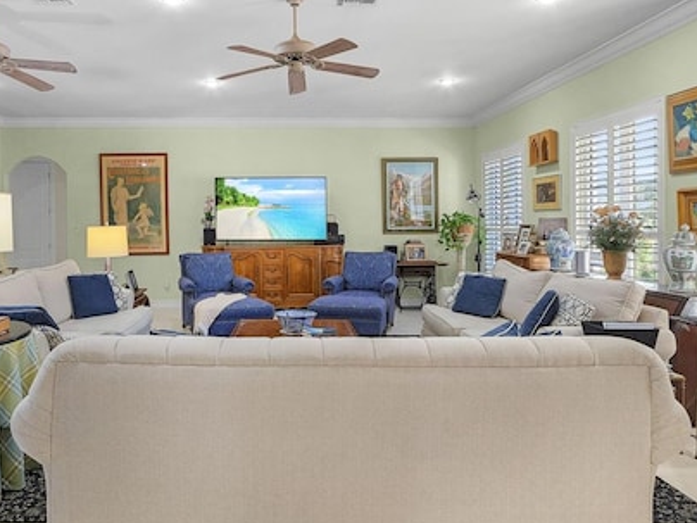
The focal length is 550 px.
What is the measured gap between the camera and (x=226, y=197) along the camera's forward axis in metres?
7.57

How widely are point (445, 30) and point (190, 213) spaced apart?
460 cm

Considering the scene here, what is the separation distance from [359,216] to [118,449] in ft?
21.6

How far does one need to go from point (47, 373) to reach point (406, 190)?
6.86 m

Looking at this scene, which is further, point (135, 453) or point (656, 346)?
point (656, 346)

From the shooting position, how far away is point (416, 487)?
1.79m

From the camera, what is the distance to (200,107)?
6.91 metres

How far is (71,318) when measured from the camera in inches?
180

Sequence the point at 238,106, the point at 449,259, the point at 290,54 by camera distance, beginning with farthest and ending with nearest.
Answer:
the point at 449,259 > the point at 238,106 > the point at 290,54

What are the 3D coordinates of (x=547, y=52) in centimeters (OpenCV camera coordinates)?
(178, -190, 516)

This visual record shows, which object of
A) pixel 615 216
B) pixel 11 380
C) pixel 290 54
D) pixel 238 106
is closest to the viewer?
pixel 11 380

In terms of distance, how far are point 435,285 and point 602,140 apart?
11.8 feet

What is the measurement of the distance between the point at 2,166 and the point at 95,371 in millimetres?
7209

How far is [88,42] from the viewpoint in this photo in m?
4.36

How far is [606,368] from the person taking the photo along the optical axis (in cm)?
180

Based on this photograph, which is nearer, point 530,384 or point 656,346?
point 530,384

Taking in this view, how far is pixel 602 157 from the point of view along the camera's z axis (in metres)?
5.11

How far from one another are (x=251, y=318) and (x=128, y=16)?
8.65 ft

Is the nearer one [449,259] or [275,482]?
[275,482]

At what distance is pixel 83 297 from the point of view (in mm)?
4564

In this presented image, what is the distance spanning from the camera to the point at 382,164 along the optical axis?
8070 mm

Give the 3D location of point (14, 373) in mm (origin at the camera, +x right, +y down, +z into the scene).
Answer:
(-1561, 525, 2435)

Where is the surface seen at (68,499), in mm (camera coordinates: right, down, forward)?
(-895, 758, 1695)
